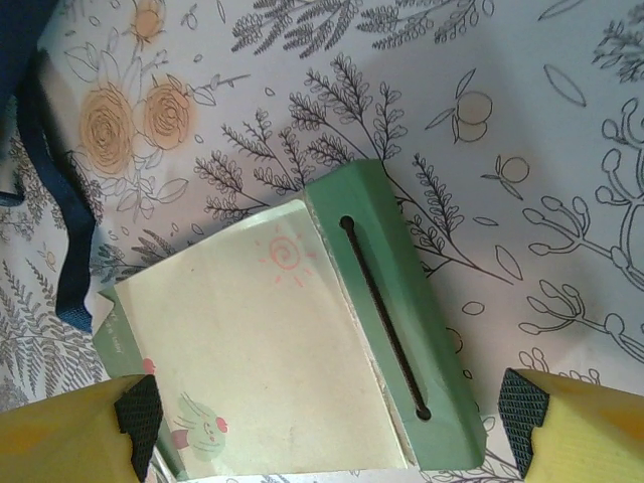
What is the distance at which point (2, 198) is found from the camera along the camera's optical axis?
21.9 centimetres

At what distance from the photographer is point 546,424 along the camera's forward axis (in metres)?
0.076

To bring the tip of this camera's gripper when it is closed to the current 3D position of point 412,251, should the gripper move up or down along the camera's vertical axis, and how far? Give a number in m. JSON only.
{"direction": "up", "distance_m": 0.033}

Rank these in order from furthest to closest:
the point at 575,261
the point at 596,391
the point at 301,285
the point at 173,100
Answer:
1. the point at 173,100
2. the point at 301,285
3. the point at 575,261
4. the point at 596,391

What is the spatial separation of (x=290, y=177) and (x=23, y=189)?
182 millimetres

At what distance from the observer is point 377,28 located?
11.6cm

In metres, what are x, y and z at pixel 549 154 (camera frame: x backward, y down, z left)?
(-0.102, -0.023, -0.059)

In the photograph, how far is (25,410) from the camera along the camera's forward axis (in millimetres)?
73

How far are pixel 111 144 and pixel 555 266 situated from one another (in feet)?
0.610

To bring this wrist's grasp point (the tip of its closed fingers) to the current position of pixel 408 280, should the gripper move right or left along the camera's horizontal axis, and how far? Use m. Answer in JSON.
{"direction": "right", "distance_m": 0.022}

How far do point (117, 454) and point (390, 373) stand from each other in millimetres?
71

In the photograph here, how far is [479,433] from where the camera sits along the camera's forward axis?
0.362 feet

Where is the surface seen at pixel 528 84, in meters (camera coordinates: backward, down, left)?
(-0.101, -0.041, -0.053)

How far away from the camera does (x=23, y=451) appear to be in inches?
2.41

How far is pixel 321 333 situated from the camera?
125 mm

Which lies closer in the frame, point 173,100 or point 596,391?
point 596,391

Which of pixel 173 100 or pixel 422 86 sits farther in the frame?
pixel 173 100

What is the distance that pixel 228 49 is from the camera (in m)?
0.142

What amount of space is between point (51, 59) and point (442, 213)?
20.1 cm

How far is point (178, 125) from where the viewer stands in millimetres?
160

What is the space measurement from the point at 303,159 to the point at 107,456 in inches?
3.89

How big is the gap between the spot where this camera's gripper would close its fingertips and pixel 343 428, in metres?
0.042

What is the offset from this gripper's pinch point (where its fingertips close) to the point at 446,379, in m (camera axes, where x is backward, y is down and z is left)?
(-0.014, 0.002, -0.032)

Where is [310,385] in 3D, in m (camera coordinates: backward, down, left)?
(-0.130, 0.048, 0.005)

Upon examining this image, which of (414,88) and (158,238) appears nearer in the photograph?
(414,88)

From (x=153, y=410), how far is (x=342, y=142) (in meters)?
0.093

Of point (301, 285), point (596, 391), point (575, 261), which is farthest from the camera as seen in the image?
point (301, 285)
